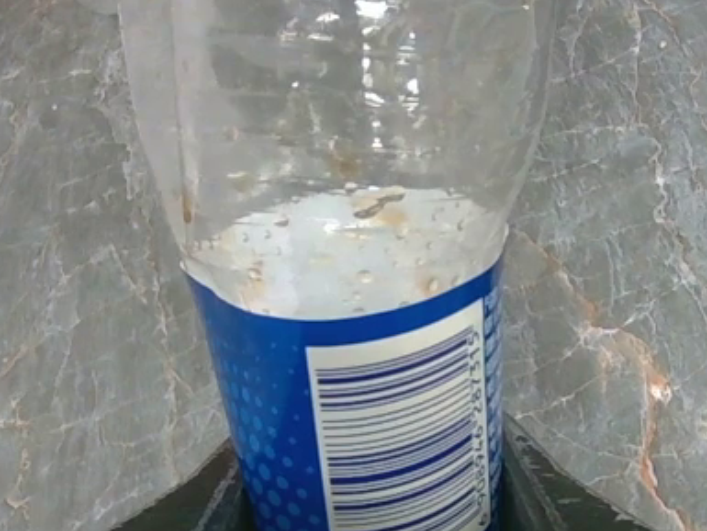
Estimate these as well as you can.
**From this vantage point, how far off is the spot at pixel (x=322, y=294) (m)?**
0.087

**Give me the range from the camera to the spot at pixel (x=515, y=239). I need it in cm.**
26.8

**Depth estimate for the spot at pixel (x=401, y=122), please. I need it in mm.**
90

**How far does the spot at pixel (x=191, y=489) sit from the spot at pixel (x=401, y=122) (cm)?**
5.5

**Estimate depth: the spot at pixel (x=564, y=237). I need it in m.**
0.262

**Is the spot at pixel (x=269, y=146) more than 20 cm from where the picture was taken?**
No

